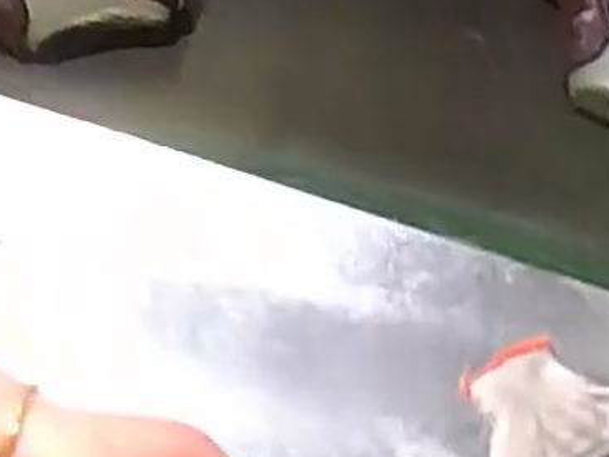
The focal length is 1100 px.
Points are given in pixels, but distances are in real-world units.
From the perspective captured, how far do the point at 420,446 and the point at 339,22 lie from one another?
0.411m

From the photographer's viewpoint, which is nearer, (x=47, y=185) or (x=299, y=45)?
(x=47, y=185)

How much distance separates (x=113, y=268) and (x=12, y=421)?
0.260 m

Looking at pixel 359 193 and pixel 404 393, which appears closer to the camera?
pixel 404 393

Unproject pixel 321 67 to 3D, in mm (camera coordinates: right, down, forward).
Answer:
(14, -134, 920)

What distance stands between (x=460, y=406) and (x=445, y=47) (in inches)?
12.66

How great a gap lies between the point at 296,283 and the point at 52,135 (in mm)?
189

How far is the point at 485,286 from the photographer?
0.700 metres

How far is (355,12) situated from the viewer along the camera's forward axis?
3.057ft

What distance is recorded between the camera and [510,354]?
0.673 meters

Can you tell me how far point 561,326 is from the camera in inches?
26.96

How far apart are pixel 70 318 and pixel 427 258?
0.751ft

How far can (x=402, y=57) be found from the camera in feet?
2.944

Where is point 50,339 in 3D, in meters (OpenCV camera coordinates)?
(-0.157, 0.069, 0.675)

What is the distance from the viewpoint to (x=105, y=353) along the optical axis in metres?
0.674

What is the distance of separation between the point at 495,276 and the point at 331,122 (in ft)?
0.805

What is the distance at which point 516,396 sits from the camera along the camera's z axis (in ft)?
2.165

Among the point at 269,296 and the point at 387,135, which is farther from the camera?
the point at 387,135

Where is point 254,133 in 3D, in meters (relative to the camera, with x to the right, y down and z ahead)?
(-0.036, -0.069, 0.804)

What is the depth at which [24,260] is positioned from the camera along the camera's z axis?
694 mm

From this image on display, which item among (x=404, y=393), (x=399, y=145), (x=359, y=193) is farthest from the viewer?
(x=399, y=145)

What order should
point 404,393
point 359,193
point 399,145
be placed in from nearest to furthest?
point 404,393 → point 359,193 → point 399,145

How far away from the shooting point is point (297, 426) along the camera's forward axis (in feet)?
2.155
